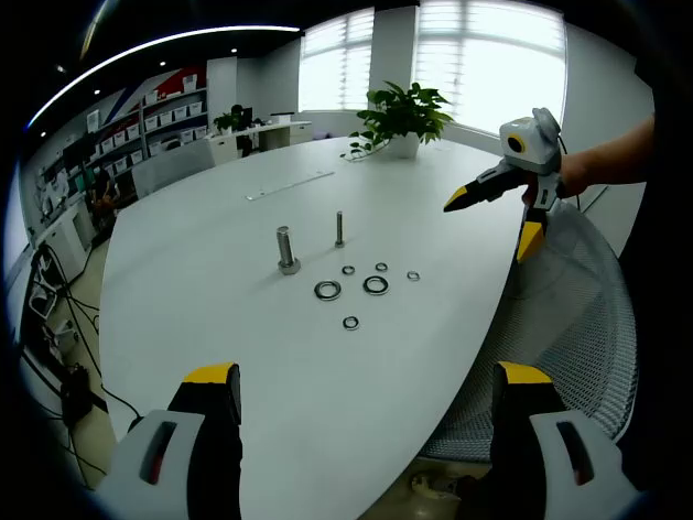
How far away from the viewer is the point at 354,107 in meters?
3.086

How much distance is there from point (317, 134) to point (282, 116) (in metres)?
0.696

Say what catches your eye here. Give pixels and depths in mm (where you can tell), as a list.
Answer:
- large bolt (287, 249): 305 mm
- potted plant (402, 112): 812 mm
- mesh chair (580, 328)
- small bolt (339, 229): 367 mm
- white table (193, 328): 234 mm

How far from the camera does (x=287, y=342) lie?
23.7 centimetres

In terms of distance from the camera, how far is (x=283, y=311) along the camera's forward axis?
271 millimetres

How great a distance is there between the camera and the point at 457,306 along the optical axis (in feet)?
0.947

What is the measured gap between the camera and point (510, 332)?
0.827 ft

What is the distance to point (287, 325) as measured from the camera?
0.254 m

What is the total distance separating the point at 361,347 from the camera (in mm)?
238

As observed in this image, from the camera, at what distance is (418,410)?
0.591 feet

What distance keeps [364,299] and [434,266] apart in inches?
5.58

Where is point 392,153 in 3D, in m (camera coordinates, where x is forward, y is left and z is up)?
(0.989, -0.209, 0.495)

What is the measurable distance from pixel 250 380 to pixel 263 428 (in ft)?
0.169

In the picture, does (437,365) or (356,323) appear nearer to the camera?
(437,365)

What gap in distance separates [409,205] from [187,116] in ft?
14.985

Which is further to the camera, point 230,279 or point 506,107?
point 506,107

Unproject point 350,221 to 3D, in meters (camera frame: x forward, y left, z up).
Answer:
(0.452, -0.008, 0.074)

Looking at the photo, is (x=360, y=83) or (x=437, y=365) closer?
(x=437, y=365)
